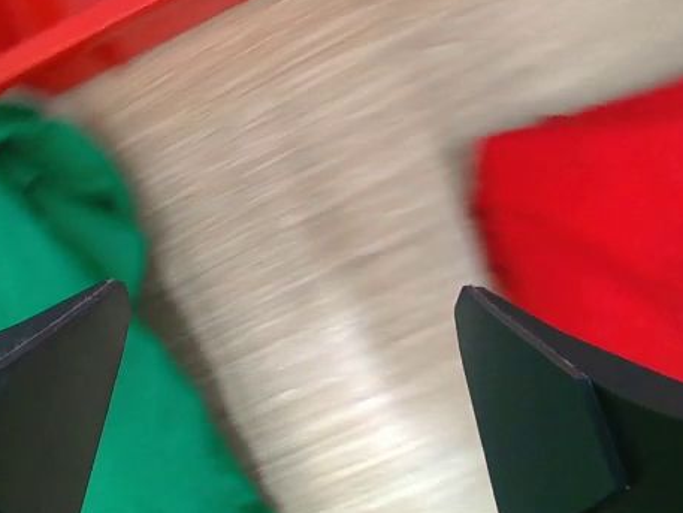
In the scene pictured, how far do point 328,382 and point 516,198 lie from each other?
145 mm

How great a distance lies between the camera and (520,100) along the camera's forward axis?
0.32 meters

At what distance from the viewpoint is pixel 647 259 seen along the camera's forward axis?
0.908 ft

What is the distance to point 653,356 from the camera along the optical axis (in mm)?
271

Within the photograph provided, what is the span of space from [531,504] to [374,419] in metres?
0.23

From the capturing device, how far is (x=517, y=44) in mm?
322

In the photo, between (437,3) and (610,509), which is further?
(437,3)

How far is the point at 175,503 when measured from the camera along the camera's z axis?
12.56 inches

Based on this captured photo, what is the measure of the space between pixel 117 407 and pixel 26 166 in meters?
0.14

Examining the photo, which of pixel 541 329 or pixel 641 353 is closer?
pixel 541 329

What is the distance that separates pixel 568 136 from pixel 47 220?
10.20 inches

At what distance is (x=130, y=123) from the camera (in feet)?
1.14

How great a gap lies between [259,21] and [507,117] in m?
0.15

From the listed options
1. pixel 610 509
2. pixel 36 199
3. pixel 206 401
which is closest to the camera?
pixel 610 509

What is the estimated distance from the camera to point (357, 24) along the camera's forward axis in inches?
13.05

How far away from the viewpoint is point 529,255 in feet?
0.93

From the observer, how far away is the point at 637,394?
0.08m

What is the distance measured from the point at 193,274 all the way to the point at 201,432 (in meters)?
0.09

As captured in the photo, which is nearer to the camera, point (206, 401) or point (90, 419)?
point (90, 419)

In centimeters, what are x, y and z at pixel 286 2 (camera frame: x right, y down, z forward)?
(-3.3, -15.0, 33.6)

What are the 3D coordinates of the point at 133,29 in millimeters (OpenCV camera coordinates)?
(-111, -122, 300)

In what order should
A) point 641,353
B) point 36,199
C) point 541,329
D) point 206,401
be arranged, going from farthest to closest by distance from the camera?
1. point 206,401
2. point 36,199
3. point 641,353
4. point 541,329

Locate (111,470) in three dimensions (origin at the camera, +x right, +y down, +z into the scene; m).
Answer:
(-0.129, 0.119, 0.322)
